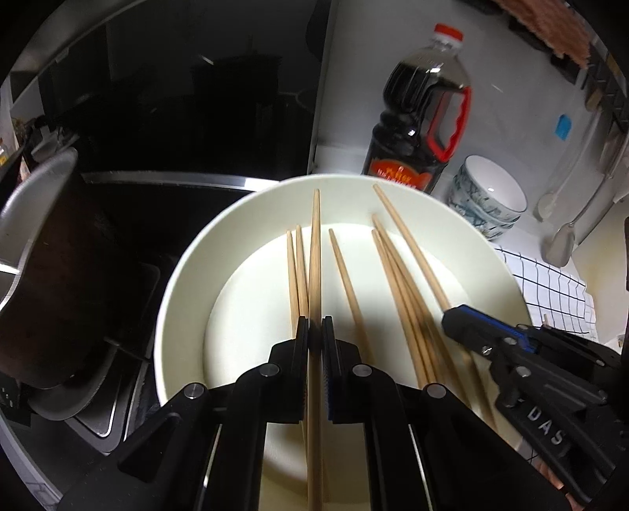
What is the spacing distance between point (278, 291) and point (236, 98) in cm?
22.3

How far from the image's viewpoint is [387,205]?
0.765 feet

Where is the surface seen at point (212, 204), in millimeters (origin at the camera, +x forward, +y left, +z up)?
(292, 135, 77)

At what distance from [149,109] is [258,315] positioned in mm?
319

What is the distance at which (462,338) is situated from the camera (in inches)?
4.72

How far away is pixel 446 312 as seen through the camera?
0.443ft

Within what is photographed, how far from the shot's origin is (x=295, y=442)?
5.30 inches

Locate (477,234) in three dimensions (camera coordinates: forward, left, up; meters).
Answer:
(0.201, -0.163, 0.029)

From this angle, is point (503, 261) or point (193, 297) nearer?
point (193, 297)

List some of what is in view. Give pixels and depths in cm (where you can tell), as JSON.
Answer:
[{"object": "dark pan", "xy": [51, 252]}, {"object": "wide white bowl", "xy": [185, 283], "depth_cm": 14.4}, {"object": "single chopstick", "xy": [315, 252]}, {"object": "black glass cooktop", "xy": [189, 118]}]

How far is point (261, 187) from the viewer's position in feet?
1.034

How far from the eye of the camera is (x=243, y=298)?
0.642 feet

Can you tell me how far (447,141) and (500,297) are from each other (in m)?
0.249

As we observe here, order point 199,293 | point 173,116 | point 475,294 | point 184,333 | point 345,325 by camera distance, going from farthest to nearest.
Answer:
1. point 173,116
2. point 475,294
3. point 345,325
4. point 199,293
5. point 184,333

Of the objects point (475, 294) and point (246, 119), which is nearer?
point (475, 294)

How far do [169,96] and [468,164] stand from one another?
0.413 metres

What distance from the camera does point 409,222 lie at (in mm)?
243

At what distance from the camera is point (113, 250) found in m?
0.155
